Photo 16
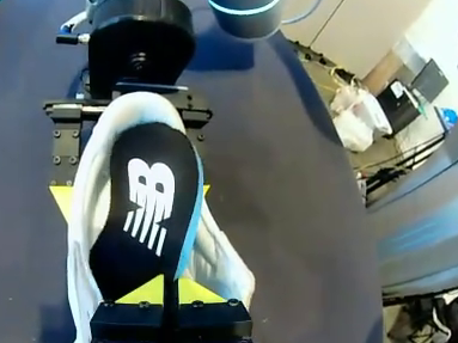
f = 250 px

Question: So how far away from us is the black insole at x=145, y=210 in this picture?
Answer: 11.3 centimeters

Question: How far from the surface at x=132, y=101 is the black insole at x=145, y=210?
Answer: 5.4 centimeters

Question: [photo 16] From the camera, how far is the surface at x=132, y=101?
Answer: 11.4 centimeters

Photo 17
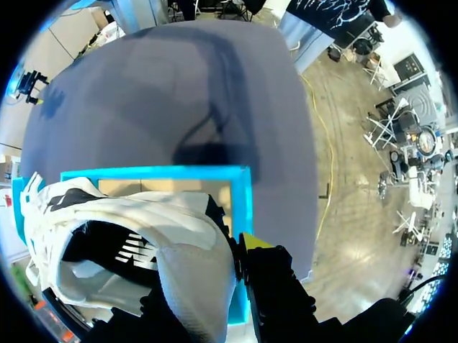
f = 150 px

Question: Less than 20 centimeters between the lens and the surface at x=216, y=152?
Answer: no

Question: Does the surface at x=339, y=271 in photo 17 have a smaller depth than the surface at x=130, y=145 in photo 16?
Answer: no

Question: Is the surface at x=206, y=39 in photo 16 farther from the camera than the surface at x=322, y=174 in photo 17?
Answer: no

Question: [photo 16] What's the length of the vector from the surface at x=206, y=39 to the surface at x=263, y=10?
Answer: 15.7 centimeters

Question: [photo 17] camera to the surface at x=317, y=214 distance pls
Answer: 36.2 centimeters

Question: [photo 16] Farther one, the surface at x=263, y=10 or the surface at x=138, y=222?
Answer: the surface at x=263, y=10

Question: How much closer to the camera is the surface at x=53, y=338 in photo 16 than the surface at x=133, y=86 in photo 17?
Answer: 20.4 centimeters

